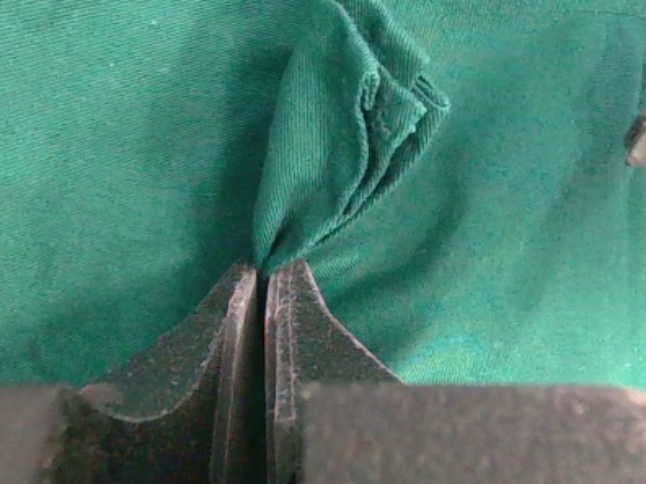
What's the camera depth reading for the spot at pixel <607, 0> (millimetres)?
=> 222
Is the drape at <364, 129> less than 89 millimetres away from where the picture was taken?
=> no
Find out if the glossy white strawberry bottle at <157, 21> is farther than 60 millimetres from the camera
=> no glossy white strawberry bottle in view
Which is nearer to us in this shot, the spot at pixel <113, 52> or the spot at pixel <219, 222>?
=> spot at pixel <113, 52>
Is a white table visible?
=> no
